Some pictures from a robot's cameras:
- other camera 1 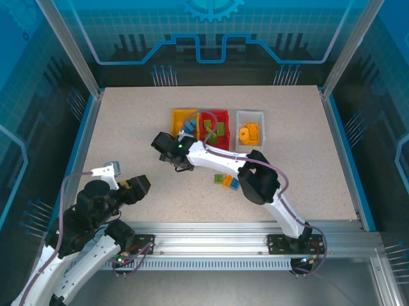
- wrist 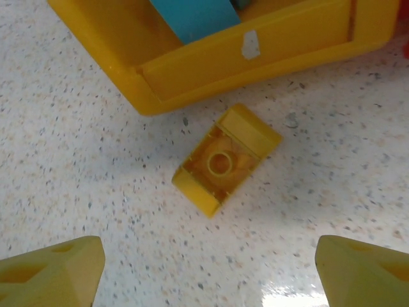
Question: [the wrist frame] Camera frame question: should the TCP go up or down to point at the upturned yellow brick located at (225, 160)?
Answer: up

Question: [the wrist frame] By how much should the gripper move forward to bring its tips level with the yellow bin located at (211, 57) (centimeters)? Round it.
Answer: about 5cm

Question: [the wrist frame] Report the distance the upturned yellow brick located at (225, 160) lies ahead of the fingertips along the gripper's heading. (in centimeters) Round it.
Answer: about 5cm

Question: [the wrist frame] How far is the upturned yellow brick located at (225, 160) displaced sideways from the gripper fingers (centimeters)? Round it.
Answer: right: 1cm

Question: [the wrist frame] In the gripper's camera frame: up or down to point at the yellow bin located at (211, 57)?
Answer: up

